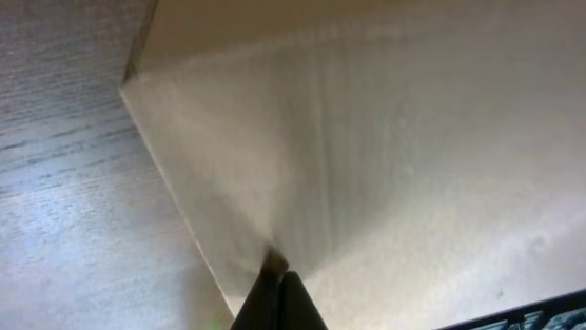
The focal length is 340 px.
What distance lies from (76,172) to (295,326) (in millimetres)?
162

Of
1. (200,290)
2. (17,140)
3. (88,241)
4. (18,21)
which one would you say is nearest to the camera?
(18,21)

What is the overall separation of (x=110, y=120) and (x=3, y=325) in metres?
0.201

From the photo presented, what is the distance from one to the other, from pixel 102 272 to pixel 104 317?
0.060m

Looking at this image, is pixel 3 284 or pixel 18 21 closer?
pixel 18 21

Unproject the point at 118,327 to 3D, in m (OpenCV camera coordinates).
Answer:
(-0.143, 0.133, 0.274)

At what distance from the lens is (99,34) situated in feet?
0.451

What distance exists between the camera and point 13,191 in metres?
0.174

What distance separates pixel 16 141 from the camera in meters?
0.158

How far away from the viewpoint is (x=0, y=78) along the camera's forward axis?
0.457ft

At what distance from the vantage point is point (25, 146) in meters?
0.160

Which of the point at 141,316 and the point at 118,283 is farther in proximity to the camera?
the point at 141,316

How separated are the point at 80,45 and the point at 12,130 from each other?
56mm

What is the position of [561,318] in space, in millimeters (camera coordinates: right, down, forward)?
(316, 181, 405)

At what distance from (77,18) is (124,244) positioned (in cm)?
13.9

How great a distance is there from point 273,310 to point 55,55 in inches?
5.46

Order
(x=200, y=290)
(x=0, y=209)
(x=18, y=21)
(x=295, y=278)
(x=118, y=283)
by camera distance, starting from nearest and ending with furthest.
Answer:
(x=295, y=278)
(x=18, y=21)
(x=0, y=209)
(x=118, y=283)
(x=200, y=290)

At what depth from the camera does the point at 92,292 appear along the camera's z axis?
239mm

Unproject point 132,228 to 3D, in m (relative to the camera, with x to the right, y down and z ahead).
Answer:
(-0.099, 0.039, 0.208)

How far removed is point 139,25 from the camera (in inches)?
5.45

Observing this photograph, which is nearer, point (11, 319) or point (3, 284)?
point (3, 284)

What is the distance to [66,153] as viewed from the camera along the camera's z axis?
6.58 inches

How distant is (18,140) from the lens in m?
0.158
